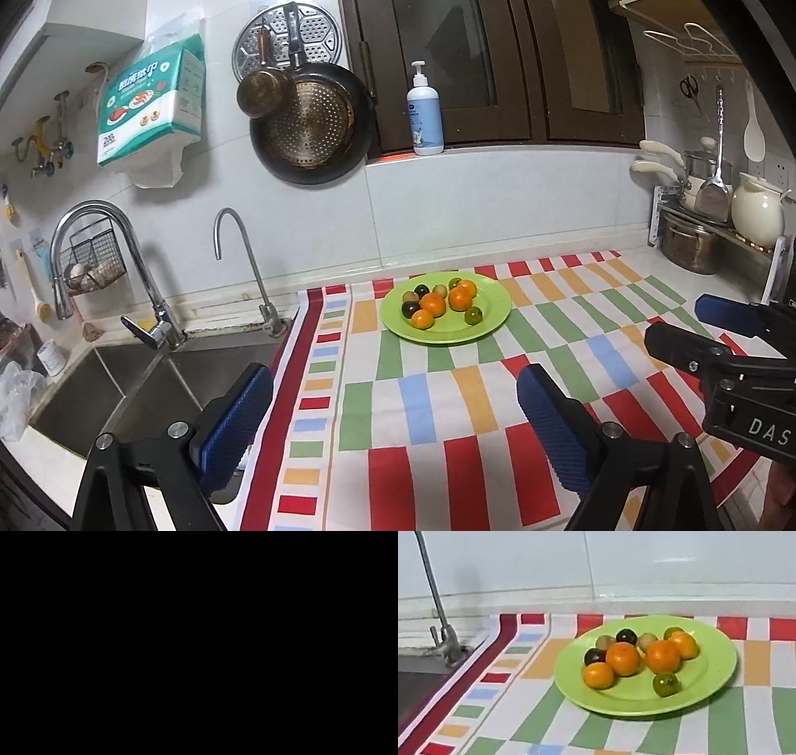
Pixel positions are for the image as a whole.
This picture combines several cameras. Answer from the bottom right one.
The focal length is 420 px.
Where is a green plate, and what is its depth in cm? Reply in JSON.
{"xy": [708, 686], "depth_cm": 44.9}
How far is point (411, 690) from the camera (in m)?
0.547
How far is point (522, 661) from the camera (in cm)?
56.2
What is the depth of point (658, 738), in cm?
40.8
